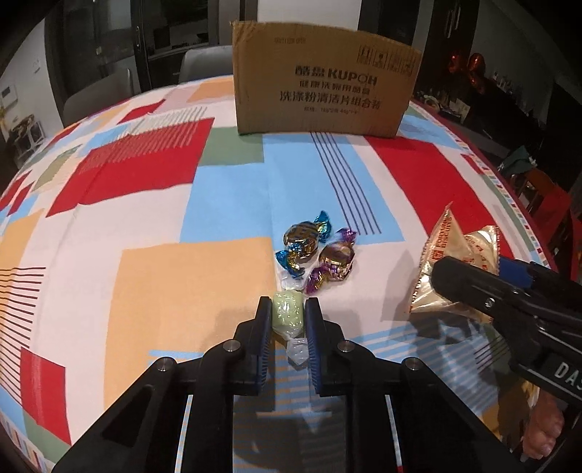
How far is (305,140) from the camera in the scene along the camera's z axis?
254mm

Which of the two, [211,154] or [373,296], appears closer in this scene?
[373,296]

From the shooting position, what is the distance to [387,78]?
0.198 metres

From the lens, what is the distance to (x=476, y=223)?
0.197 metres

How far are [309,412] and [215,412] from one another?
76mm

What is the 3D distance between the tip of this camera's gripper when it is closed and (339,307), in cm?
3.4

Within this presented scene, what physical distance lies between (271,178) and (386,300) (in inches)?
5.80

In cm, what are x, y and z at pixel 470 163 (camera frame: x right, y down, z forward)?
(34.1, -15.7, 29.2)

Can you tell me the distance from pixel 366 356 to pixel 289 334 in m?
0.052

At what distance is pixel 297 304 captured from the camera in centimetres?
11.9

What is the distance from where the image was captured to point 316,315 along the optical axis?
0.100 metres

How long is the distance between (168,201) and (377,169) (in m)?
0.222

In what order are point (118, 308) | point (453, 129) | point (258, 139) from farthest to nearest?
point (453, 129) > point (258, 139) > point (118, 308)

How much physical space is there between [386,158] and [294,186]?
13.8 centimetres

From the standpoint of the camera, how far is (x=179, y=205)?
7.10 inches

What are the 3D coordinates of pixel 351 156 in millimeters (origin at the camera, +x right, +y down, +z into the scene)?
(74, -107, 240)

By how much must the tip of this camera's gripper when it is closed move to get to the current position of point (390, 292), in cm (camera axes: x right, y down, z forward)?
(7.2, -0.3, 1.4)

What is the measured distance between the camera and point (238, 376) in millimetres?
66

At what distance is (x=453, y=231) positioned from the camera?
0.319 ft

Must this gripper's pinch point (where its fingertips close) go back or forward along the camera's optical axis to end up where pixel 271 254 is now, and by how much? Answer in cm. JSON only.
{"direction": "forward", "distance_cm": 2.6}

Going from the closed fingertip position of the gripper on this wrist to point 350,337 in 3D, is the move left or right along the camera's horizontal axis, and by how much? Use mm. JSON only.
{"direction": "right", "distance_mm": 38}

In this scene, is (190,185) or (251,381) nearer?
(251,381)

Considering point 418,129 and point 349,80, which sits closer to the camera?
point 349,80

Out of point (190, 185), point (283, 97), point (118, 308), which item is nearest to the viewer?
point (118, 308)

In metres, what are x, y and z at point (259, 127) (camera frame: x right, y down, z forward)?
(-0.036, -0.150, 0.249)

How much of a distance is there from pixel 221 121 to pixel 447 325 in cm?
36.2

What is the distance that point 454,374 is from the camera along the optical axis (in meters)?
0.108
